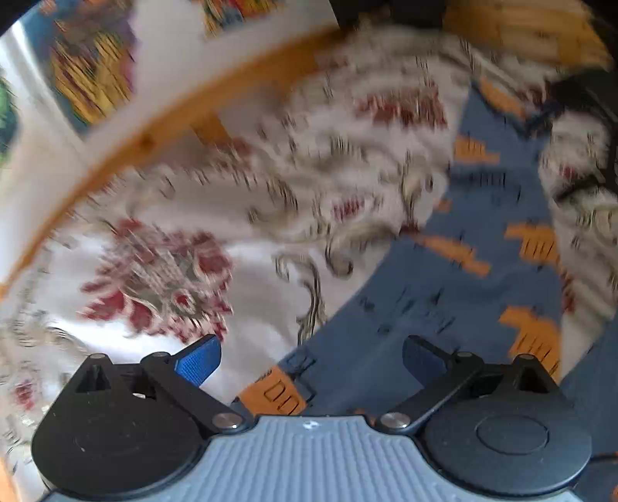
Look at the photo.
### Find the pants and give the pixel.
<444, 301>

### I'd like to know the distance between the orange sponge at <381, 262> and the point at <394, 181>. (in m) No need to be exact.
I don't see any orange sponge in this image.

